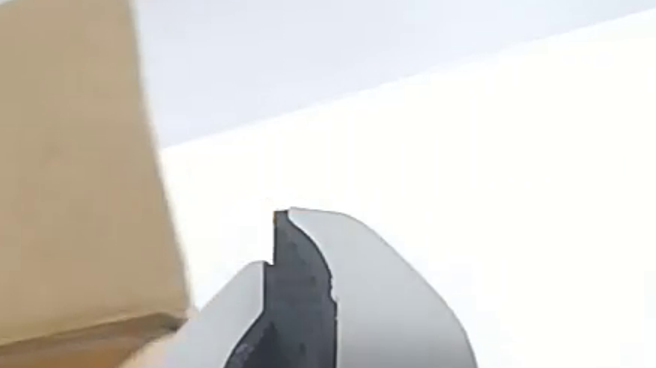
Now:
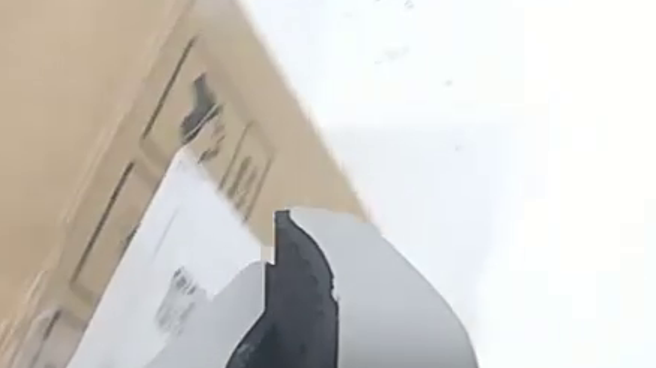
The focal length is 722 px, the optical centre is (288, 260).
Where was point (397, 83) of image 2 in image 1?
hidden
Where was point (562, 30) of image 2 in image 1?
hidden
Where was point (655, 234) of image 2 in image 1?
out of view
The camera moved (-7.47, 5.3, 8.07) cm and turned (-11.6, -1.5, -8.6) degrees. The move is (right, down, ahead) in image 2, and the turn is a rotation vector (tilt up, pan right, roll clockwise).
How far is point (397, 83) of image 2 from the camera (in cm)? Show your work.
In image 1: hidden, so can't triangulate
Depth ≈ 35.4 cm
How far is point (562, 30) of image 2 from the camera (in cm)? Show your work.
In image 1: hidden, so can't triangulate
Depth ≈ 32.6 cm
